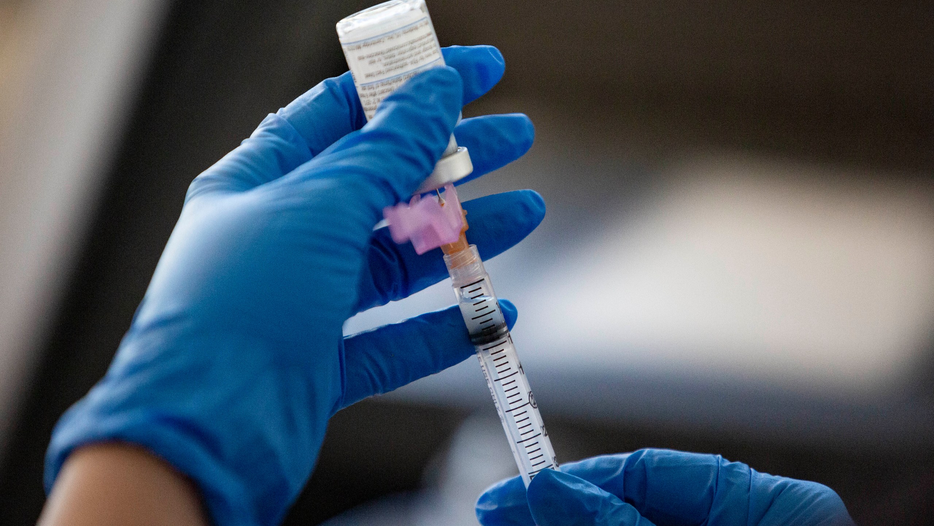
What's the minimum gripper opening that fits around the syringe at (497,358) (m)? It's about 0.01 m across.
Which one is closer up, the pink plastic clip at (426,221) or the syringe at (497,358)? That's the pink plastic clip.
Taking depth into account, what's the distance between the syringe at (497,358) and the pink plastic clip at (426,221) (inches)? ~2 in
